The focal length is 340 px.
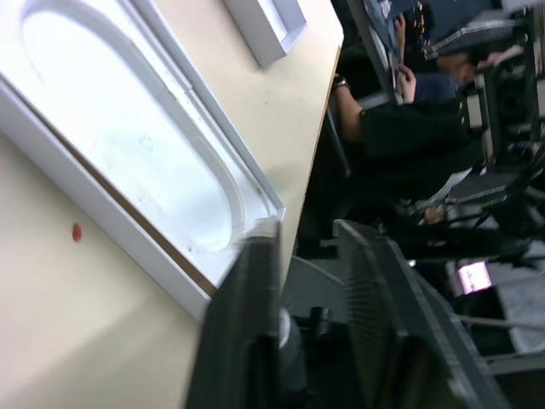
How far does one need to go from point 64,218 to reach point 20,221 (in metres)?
0.013

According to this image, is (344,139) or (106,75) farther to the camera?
(344,139)

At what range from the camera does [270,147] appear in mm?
242

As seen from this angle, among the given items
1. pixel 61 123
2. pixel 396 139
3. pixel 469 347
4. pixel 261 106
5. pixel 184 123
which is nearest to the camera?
pixel 469 347

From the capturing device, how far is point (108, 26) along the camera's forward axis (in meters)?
0.147

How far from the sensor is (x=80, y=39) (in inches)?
5.35

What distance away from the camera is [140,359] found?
132mm

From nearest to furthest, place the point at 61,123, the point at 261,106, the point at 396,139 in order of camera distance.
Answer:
the point at 61,123 → the point at 261,106 → the point at 396,139

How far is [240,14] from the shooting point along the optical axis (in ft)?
0.799

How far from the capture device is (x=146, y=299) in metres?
0.138

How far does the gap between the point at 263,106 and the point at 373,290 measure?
201mm

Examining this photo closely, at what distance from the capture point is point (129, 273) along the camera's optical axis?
134mm

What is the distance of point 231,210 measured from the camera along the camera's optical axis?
0.196 m

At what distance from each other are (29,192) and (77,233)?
20mm

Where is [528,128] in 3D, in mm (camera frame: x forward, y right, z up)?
(199, 156, 45)

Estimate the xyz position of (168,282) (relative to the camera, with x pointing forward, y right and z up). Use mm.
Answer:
(143, -44, -34)

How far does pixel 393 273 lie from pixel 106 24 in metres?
0.155

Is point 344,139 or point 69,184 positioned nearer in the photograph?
point 69,184

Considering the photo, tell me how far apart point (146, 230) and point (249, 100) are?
13.6 centimetres

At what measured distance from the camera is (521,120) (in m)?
0.199

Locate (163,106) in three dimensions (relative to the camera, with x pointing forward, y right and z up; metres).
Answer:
(0.167, -0.053, 0.048)

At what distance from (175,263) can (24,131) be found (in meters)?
0.069

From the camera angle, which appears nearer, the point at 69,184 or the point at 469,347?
the point at 469,347
